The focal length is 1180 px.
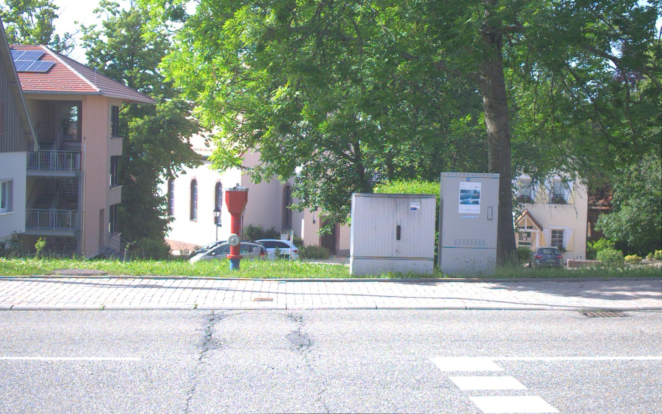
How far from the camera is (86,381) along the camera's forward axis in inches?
346

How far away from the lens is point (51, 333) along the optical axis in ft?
37.0

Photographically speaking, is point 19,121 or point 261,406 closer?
point 261,406

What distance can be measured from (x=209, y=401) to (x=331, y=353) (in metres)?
2.30

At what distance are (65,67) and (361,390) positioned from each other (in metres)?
59.9

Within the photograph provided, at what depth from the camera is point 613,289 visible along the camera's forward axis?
1506 centimetres

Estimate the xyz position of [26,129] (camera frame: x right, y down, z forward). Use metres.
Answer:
(-12.02, -2.88, 46.99)

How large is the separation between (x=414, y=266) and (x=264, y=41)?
360cm

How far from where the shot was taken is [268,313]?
1297cm

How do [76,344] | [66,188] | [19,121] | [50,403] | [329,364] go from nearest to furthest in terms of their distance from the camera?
[50,403]
[329,364]
[76,344]
[19,121]
[66,188]

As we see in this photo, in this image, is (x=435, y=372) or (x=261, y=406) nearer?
(x=261, y=406)

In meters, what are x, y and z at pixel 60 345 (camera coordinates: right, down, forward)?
(-2.41, 1.28, 10.61)

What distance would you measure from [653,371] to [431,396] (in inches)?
86.0

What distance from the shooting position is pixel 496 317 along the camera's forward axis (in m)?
12.8

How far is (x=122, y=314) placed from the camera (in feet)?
42.1

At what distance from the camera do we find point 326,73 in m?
15.7

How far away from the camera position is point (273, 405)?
25.9 ft

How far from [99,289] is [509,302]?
16.4ft

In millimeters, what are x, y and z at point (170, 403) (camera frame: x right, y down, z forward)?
(-1077, 1352, 8018)

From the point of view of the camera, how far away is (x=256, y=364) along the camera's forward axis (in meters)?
9.69

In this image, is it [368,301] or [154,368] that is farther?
[368,301]

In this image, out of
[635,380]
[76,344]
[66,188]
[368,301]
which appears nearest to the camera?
[635,380]

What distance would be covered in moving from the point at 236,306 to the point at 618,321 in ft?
13.8
